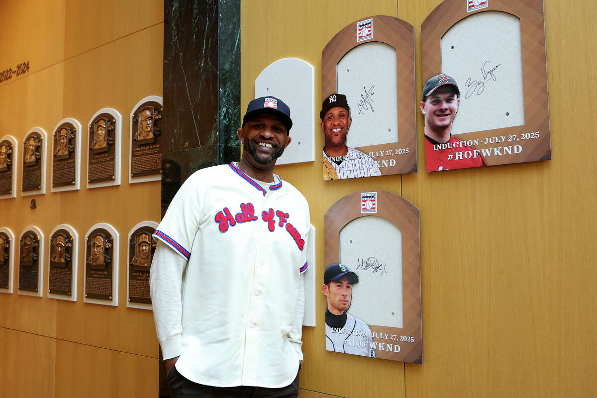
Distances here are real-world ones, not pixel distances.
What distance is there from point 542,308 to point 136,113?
2.56 meters

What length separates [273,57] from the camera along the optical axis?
2564 millimetres

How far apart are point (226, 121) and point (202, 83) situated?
0.27m

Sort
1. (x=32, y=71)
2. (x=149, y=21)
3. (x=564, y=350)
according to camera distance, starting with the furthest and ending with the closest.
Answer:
(x=32, y=71) > (x=149, y=21) > (x=564, y=350)

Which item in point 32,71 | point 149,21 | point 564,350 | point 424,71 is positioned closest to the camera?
point 564,350

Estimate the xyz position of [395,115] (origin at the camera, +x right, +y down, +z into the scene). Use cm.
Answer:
(43, -37, 209)

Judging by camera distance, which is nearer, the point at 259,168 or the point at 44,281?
the point at 259,168

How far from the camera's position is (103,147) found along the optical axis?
10.6 feet

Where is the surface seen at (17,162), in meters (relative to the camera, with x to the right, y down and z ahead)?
(-2.36, -0.30, 3.92)

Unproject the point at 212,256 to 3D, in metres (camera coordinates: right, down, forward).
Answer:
(-0.35, 0.23, 1.90)

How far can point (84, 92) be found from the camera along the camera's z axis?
3443mm

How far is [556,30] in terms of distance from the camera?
1.75m

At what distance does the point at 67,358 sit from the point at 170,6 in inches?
98.8

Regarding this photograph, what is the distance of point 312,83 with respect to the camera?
7.76 feet

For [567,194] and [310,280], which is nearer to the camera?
[567,194]

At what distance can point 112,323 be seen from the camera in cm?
308

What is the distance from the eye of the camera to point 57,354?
3.41 meters

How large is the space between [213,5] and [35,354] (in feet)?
9.58

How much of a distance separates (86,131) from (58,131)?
330 mm

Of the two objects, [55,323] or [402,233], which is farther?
[55,323]

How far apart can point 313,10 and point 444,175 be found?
113 centimetres

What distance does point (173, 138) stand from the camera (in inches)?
106

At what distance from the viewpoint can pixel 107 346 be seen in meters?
3.10
